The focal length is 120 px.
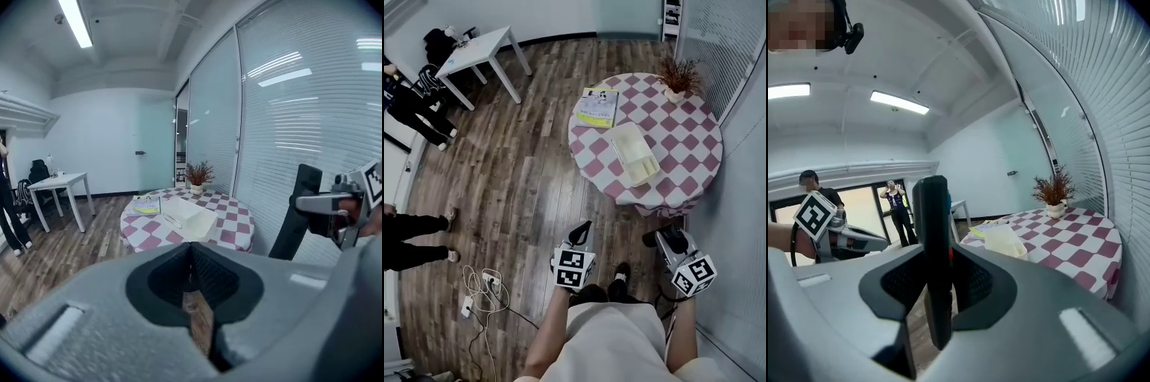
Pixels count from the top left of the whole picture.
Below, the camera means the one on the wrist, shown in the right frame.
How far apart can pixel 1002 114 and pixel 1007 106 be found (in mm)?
228

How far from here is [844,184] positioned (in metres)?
1.827

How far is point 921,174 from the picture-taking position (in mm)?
3607

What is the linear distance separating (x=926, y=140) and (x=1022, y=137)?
3061 mm

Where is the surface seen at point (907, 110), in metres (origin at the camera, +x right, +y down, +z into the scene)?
(-1.320, -2.179, 2.540)

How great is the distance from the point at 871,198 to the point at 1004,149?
3.471 m

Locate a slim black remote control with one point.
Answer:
[931,217]

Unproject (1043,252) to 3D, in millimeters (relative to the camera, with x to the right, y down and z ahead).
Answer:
(337, 236, 382)

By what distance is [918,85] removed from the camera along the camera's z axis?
75.79 inches

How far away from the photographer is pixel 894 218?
2190 mm

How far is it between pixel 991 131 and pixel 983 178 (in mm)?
1146

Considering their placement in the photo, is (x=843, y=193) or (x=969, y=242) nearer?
(x=969, y=242)

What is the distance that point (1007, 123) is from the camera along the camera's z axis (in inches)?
91.36

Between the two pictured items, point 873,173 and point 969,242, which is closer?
point 969,242

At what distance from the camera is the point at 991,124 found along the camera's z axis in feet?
8.280

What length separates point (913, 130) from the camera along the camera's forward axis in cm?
342.2

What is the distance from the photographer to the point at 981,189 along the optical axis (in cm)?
298.6
